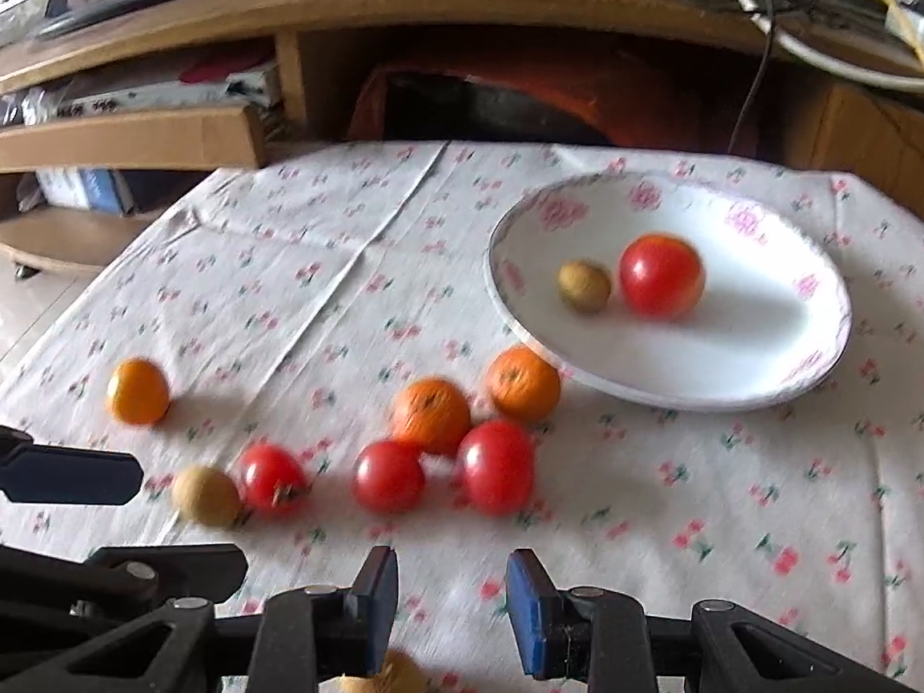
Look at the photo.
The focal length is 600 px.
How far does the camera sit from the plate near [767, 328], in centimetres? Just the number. 26.7
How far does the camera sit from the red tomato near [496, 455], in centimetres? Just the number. 21.7
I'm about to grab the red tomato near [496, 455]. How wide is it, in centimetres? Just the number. 2.8
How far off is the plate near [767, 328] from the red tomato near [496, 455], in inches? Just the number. 6.4
